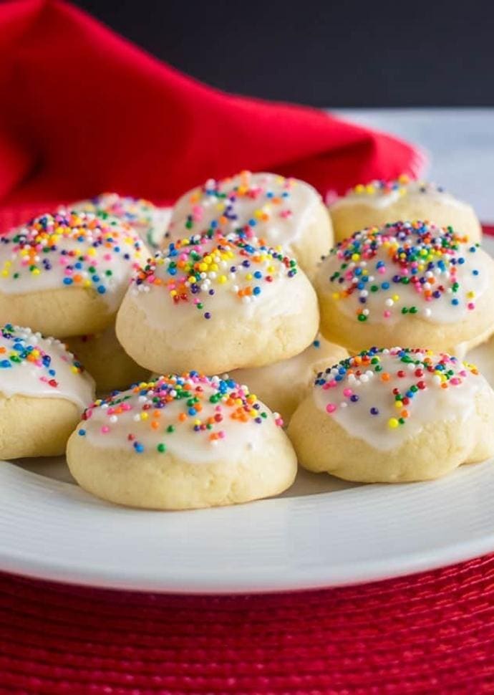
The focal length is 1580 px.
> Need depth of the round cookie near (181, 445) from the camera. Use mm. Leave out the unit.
352
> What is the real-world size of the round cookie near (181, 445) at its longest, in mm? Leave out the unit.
50
